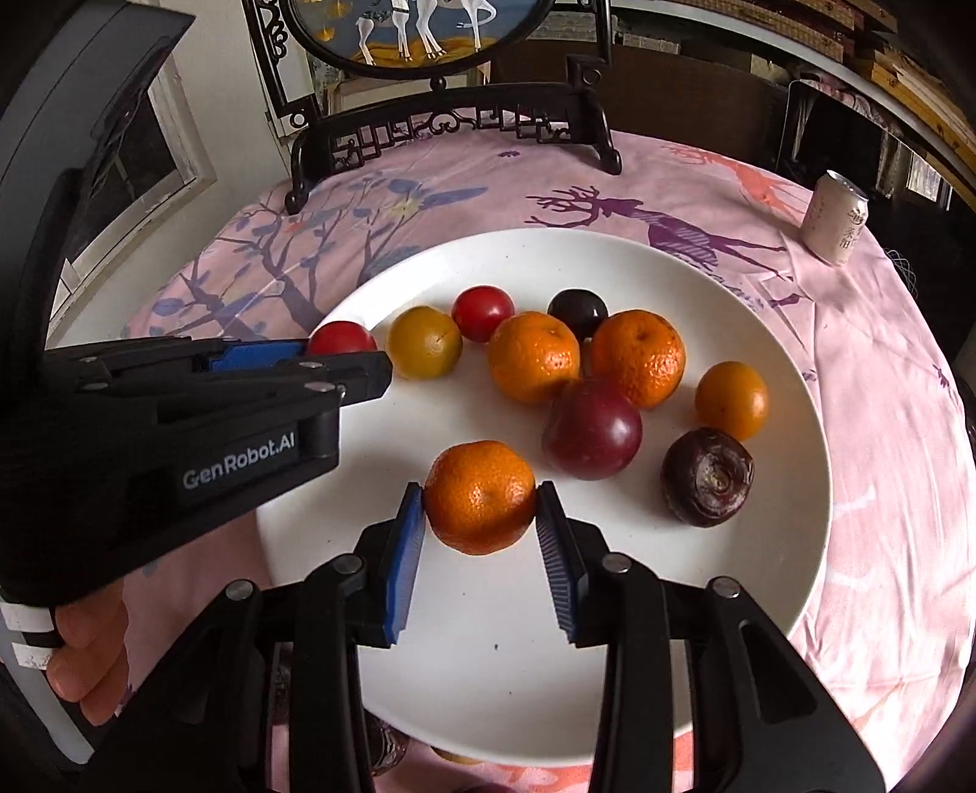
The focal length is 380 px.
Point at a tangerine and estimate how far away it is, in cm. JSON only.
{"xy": [480, 498], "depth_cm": 11.5}
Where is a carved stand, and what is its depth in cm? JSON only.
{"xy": [452, 122], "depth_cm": 36.7}
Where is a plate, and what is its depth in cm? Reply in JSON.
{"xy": [549, 701], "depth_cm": 9.8}
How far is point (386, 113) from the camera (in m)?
0.340
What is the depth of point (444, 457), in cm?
12.5
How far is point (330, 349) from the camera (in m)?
0.136
